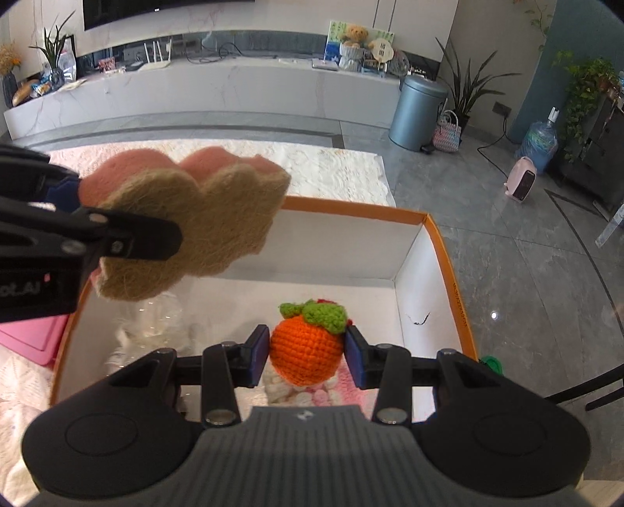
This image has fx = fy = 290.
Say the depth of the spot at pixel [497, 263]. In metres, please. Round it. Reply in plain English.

The spot at pixel [497, 263] has a depth from the camera of 1.02 m.

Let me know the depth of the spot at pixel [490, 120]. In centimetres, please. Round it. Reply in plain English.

The range from the camera to the spot at pixel [490, 120] is 170 cm.

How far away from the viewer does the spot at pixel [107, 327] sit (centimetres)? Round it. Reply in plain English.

The spot at pixel [107, 327] appears at a camera distance of 20 cm.

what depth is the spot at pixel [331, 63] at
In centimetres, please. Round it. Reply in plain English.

The spot at pixel [331, 63] appears at a camera distance of 143 cm.

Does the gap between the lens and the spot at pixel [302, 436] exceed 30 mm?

Yes.

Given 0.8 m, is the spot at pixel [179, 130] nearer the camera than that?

No.

